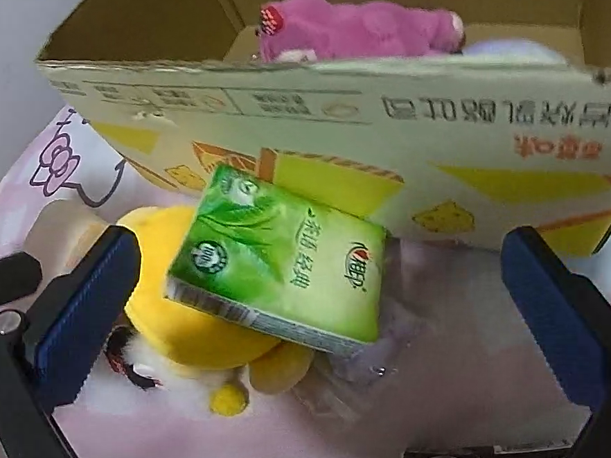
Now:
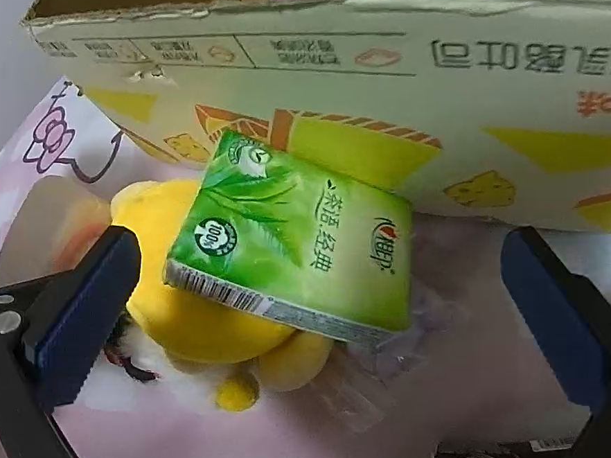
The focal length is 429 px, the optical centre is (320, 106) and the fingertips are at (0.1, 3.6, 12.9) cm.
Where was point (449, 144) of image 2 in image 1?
[410, 179]
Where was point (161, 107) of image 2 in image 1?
[163, 142]
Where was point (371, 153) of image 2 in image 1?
[345, 186]
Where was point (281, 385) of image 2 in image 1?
[268, 391]
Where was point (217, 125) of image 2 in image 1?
[212, 159]
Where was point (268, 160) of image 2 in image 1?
[255, 191]
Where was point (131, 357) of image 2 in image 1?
[133, 365]
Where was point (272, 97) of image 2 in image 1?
[257, 138]
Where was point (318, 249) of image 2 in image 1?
[297, 268]
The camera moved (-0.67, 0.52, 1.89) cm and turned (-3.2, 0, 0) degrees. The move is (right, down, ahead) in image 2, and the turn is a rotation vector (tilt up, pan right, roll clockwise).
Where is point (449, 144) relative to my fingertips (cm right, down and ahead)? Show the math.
Match in image 1: (410, 179)
Lens distortion: small
Without the rotation = (410, 179) rotated by (3.2, 0, 0) degrees = (409, 155)
Shift in x = 409 - 449 = -40 px
Pixels from centre = 409 - 320 = 89 px
Depth = (focal length * move right - pixels from centre * move ahead) / shift = (429 * (-0.67) - 89 * 1.89) / (-40) = (-287.43 - 168.21) / (-40) = -455.64 / (-40) = 11.4 cm
Right of the camera: about 3.6 cm
Down from the camera: about 1.1 cm
From the fingertips = (right, down, depth) - fingertips = (3.6, 1.1, 11.4) - (0.1, 3.6, 12.9) = (3.5, -2.5, -1.5) cm
Between the fingers? no
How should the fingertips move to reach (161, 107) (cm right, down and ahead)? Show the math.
Match in image 1: (163, 142)
Lens distortion: too large to triangulate
Depth by eye: about 15.3 cm
Right of the camera: about -5.9 cm
Down from the camera: about 0.0 cm
From the fingertips = (right, down, depth) - fingertips = (-5.9, 0.0, 15.3) - (0.1, 3.6, 12.9) = (-6.0, -3.6, 2.4) cm
Between the fingers? no
